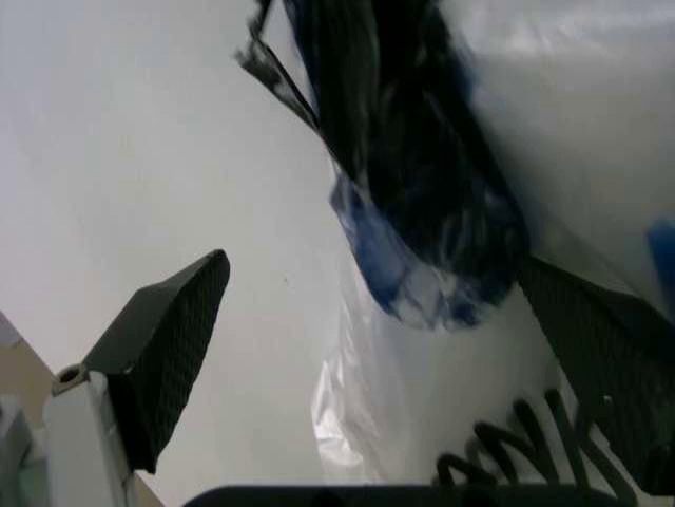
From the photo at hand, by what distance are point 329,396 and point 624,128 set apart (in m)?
0.192

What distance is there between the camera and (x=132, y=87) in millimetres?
213

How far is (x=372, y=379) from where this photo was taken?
193 mm

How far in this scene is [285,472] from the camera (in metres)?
0.324

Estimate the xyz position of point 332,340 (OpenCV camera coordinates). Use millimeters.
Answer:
(-1, 38, 212)

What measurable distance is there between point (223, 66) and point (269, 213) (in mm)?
62

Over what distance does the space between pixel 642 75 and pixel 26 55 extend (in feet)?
1.213

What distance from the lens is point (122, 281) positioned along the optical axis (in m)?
0.338

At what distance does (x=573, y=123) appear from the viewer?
0.103 metres

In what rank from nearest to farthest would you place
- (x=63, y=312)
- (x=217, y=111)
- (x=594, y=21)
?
1. (x=594, y=21)
2. (x=217, y=111)
3. (x=63, y=312)

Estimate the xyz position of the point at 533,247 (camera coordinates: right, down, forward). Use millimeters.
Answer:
(67, -3, 115)

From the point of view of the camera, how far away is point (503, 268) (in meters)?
0.115

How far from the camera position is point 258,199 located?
196 millimetres

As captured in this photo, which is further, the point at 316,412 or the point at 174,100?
the point at 316,412

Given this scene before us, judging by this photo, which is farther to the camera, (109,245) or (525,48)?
(109,245)

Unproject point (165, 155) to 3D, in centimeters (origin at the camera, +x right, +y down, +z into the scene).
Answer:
(-11.2, -5.0, 22.4)

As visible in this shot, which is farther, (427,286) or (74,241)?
(74,241)

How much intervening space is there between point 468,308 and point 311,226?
89 mm

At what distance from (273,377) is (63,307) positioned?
0.387 meters

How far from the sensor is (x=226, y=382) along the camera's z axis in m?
0.311

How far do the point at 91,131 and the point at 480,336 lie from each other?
0.287 metres

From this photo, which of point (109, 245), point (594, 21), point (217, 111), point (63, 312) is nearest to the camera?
point (594, 21)

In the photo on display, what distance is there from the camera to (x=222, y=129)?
18.9 centimetres
